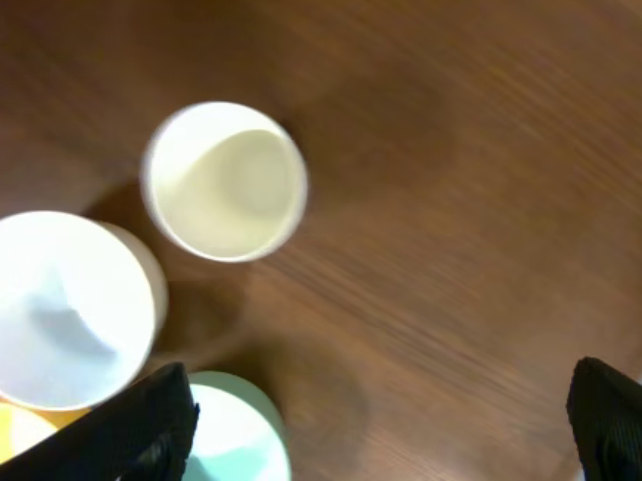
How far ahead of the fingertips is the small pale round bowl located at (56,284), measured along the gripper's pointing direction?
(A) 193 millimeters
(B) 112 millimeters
A
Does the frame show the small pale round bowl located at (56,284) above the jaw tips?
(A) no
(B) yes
B
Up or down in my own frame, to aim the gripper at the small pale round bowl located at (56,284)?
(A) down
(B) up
A
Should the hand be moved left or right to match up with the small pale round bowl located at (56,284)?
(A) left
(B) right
A
